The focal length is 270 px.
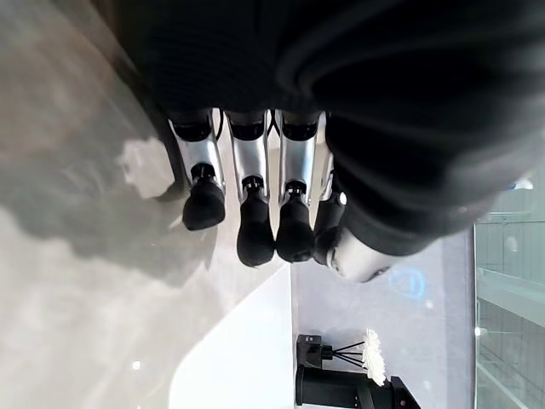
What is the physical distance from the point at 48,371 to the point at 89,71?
95mm

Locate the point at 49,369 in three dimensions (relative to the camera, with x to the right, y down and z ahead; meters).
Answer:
(-0.070, 0.046, 0.081)

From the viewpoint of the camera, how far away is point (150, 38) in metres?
0.06

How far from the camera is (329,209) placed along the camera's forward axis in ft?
0.45

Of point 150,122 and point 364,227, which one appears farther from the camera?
point 150,122

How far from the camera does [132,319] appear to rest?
4.36 inches

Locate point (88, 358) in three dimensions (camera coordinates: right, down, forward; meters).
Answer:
(-0.067, 0.048, 0.093)

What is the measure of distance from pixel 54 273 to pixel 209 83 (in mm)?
73

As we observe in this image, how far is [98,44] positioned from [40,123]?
34 millimetres

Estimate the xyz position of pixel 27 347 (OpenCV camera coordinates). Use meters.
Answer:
(-0.071, 0.036, 0.074)

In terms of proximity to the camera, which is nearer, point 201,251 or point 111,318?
point 111,318

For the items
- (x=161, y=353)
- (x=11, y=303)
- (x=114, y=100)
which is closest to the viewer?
(x=11, y=303)

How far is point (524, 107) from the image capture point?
0.04 meters

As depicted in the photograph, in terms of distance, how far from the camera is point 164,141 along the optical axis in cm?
12.2

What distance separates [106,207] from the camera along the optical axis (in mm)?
95

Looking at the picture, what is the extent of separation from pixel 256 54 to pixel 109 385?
0.410 ft

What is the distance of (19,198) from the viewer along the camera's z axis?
7.0cm

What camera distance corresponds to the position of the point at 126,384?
110mm

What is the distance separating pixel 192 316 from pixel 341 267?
9.4 centimetres

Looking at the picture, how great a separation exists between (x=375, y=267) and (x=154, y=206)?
0.10m

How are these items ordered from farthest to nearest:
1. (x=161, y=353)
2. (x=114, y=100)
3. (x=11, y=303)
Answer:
(x=161, y=353) → (x=114, y=100) → (x=11, y=303)

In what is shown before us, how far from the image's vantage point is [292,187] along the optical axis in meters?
0.15

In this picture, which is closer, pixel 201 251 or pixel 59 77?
pixel 59 77
